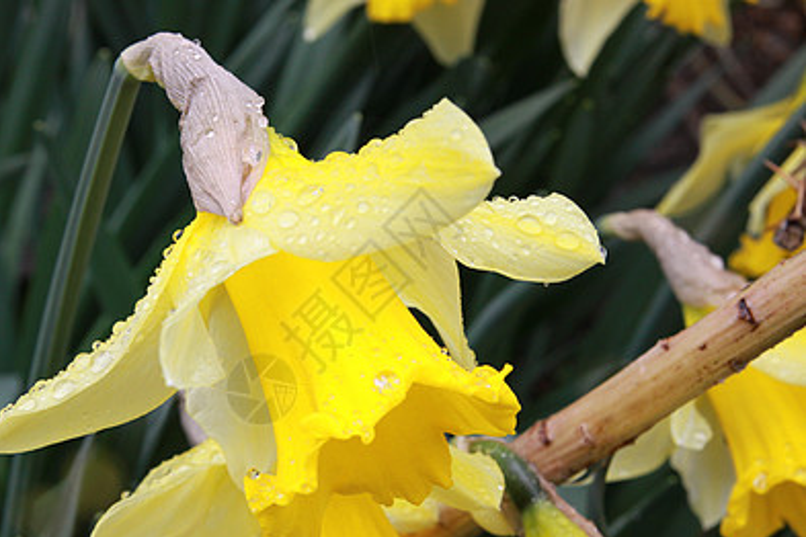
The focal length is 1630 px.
Q: distance camera the green stem at column 72, row 267
A. 147 millimetres B. 262 millimetres C. 82 millimetres
A: B
Q: For my lab report, what is the width of the papery brown bud sheath at column 208, row 119?
A: 11 millimetres
